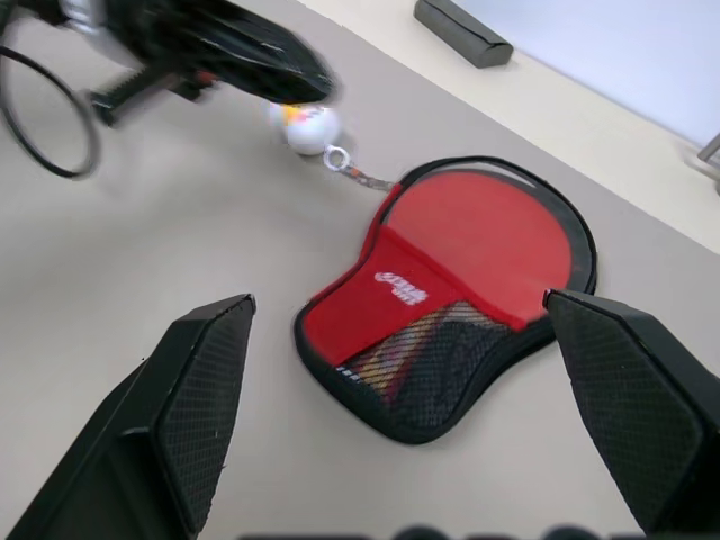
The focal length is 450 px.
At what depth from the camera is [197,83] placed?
0.25m

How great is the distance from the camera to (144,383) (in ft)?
0.22

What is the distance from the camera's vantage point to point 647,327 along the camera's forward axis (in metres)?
0.08

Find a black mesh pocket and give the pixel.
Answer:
(439, 366)

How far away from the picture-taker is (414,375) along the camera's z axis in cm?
29.1

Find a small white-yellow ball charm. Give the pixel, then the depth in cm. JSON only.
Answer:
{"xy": [306, 126], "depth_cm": 40.2}

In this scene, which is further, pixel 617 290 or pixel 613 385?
pixel 617 290

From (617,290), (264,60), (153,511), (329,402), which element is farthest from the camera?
(617,290)

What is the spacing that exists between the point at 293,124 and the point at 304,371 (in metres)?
0.23

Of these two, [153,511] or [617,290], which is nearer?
[153,511]

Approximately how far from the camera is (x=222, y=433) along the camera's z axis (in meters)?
0.08

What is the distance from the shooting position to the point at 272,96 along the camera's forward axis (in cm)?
22.0

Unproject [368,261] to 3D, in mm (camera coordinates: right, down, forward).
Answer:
(10, -5, 342)

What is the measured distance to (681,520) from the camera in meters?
0.06

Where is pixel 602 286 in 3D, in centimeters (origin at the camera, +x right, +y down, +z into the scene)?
(22.1, 1.6, 39.8)

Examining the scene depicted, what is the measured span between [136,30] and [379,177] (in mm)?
238

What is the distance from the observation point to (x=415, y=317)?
1.046 ft

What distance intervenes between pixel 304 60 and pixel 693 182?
563 millimetres

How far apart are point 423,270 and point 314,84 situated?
18.2 centimetres
